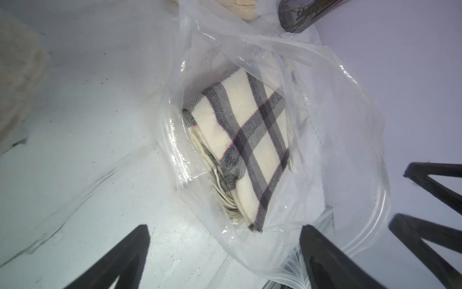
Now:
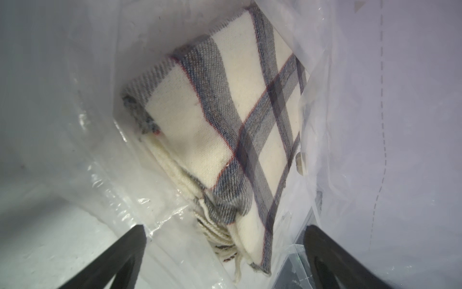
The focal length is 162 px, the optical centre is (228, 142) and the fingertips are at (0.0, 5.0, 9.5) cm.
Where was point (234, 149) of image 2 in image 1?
[233, 139]
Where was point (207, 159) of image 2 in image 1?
[218, 142]
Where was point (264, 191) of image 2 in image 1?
[258, 176]
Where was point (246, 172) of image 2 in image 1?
[241, 154]
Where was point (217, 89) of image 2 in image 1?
[224, 107]
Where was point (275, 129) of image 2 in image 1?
[267, 135]
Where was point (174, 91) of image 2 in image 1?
[203, 107]
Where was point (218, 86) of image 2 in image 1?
[224, 106]
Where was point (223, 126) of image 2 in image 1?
[227, 126]
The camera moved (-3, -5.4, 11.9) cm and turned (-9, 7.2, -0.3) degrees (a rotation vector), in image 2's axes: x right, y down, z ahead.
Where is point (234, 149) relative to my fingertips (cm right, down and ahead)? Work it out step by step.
Match in image 1: (233, 139)
Lens distortion: small
Without the rotation = (233, 139) rotated by (9, -7.2, 0.3) degrees = (213, 113)
Parallax in y = 113 - 149 = -36 px
Pixels from centre = 113 - 142 = -29 px
Depth = (focal length * move down - pixels from centre * move ahead) / parallax = (162 * (-5.4) - (-29) * 11.9) / (-36) = (-874.8 - (-345.1)) / (-36) = -529.7 / (-36) = 14.7 cm
Right of the camera = (x - centre x) * depth / focal length = (234 - 228) * 14.7 / 162 = 0.5 cm
Down from the camera = (y - centre y) * depth / focal length = (149 - 142) * 14.7 / 162 = 0.6 cm
From the fingertips = (right, down, depth) - fingertips = (0.5, 0.6, 14.7) - (0.0, 5.0, 9.5) = (0.5, -4.4, 5.2) cm
Would the fingertips close on that exact spot? no
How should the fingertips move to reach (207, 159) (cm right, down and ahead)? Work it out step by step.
Match in image 1: (218, 142)
Lens distortion: small
Without the rotation = (218, 142) rotated by (9, -7.2, 0.3) degrees = (197, 116)
Parallax in y = 116 - 159 = -43 px
Pixels from centre = 116 - 142 = -26 px
Depth = (focal length * move down - pixels from centre * move ahead) / parallax = (162 * (-5.4) - (-26) * 11.9) / (-43) = (-874.8 - (-309.4)) / (-43) = -565.4 / (-43) = 13.1 cm
Right of the camera = (x - centre x) * depth / focal length = (207 - 228) * 13.1 / 162 = -1.7 cm
Down from the camera = (y - centre y) * depth / focal length = (159 - 142) * 13.1 / 162 = 1.4 cm
From the fingertips = (right, down, depth) - fingertips = (-1.7, 1.4, 13.1) - (0.0, 5.0, 9.5) = (-1.7, -3.6, 3.6) cm
Would the fingertips close on that exact spot? no
